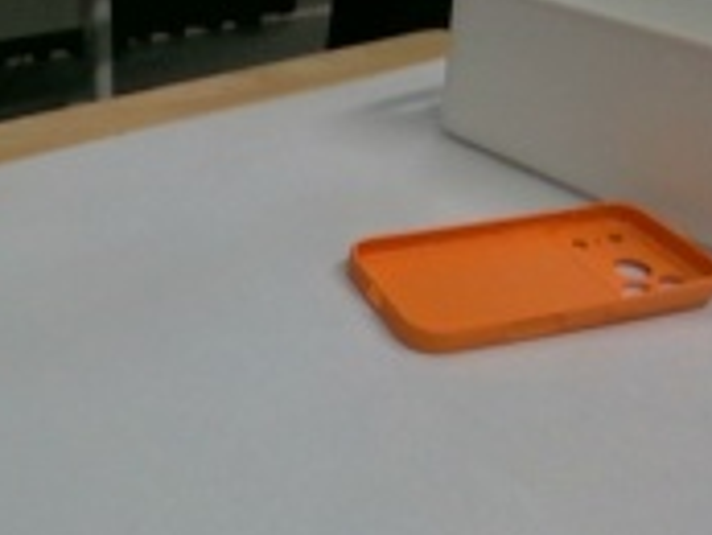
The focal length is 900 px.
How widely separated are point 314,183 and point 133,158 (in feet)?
0.326

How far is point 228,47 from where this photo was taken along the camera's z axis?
2658mm

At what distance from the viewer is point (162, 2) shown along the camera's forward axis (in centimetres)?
257.1

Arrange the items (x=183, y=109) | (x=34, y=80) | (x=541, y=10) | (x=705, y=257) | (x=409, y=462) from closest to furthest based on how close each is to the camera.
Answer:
(x=409, y=462)
(x=705, y=257)
(x=541, y=10)
(x=183, y=109)
(x=34, y=80)

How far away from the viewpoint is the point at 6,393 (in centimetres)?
29.9

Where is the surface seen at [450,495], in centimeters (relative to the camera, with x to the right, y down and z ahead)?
(2.9, 7.2, 28.8)

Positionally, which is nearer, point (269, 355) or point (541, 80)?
point (269, 355)

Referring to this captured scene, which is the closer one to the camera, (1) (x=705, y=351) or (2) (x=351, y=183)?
(1) (x=705, y=351)

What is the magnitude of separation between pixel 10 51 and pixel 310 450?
7.437 ft

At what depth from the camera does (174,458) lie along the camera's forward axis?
28.4cm

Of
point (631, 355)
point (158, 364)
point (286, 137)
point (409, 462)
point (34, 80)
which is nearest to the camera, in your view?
point (409, 462)

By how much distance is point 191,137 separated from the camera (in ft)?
1.651

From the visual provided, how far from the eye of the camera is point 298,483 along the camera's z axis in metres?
0.283

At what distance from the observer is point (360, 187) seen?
47.3cm

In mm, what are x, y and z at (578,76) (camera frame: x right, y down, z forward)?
(108, -96, 466)

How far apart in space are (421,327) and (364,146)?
0.194 metres

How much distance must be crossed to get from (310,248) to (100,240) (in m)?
0.096

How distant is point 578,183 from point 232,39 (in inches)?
94.29

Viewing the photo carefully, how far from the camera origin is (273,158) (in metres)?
0.492

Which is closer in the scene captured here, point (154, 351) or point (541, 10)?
point (154, 351)

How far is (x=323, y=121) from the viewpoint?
547 millimetres

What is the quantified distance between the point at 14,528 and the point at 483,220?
0.279 meters

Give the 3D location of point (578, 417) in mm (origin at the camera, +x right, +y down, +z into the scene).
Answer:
(77, 53, 331)
